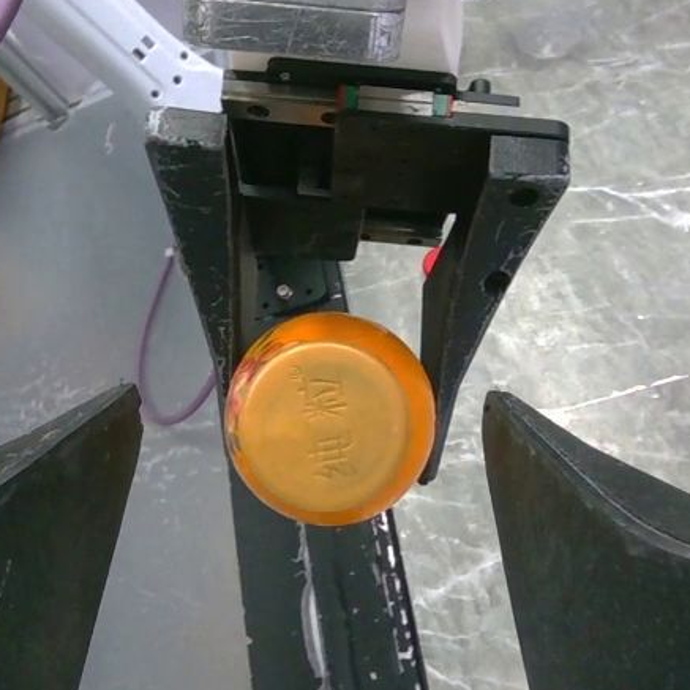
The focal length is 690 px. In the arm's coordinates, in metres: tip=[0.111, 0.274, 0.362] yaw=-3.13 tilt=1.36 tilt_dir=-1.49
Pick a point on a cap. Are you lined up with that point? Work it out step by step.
Cap: pixel (330, 417)
Spot straight below the gripper: (314, 411)
Error right in the image ≈ 0.002 m
Error up in the image ≈ -0.001 m
Image right, in the arm's axes = (cos(yaw), sin(yaw)) = (cos(-3.13), sin(-3.13)) = (-1.000, -0.012)
Image up, in the arm's axes = (-sin(yaw), cos(yaw)) = (0.012, -1.000)
Move = error right × image right + error up × image up = 0.002 × (-1.000, -0.012) + (-0.001) × (0.012, -1.000) = (-0.002, 0.001) m
New position = tip + move = (0.111, 0.274) + (-0.002, 0.001) = (0.109, 0.275) m
Length of the move = √((-0.002)² + 0.001²) = 0.002 m
Lined up (within 0.02 m)? 0.002 < 0.02, so yes
